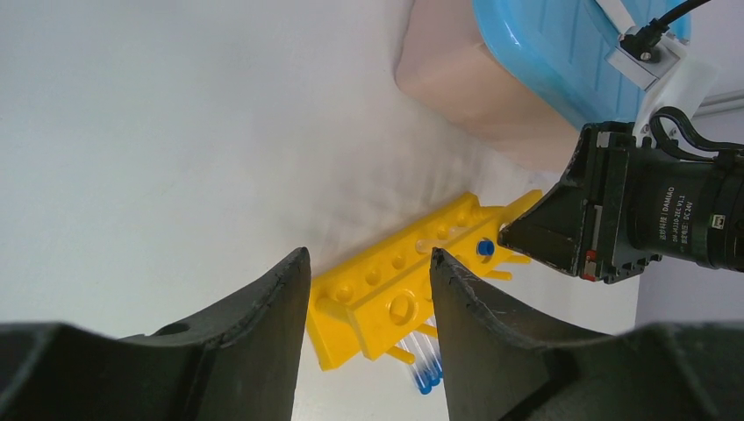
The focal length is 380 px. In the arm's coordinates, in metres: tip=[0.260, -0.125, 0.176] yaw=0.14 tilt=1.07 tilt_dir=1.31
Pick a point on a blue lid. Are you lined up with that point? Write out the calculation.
Blue lid: pixel (548, 37)
Where the gripper would land if lowered vertically: (241, 246)
Error right in the picture ≈ 0.165 m
Error up in the picture ≈ 0.147 m
Picture right, in the arm's axes = (cos(yaw), sin(yaw)) = (cos(0.14), sin(0.14)) = (0.990, 0.140)
Picture up, in the arm's axes = (-sin(yaw), cos(yaw)) = (-0.140, 0.990)
Move = error right · picture right + error up · picture up = 0.165 · (0.990, 0.140) + 0.147 · (-0.140, 0.990) = (0.143, 0.169) m
New position = tip + move = (0.260, -0.125) + (0.143, 0.169) = (0.403, 0.044) m
Length of the move = √(0.143² + 0.169²) = 0.221 m
Lined up (within 0.02 m)? 0.221 ≥ 0.02, so no
